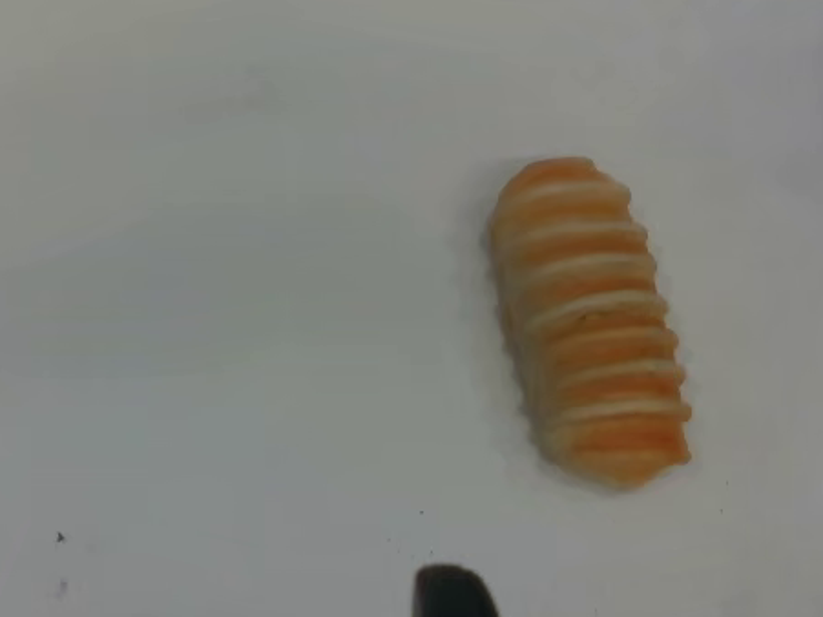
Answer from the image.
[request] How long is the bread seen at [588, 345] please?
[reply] 14.8cm.
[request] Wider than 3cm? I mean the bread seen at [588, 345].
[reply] Yes.
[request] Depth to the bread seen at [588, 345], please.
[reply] 45.3cm.
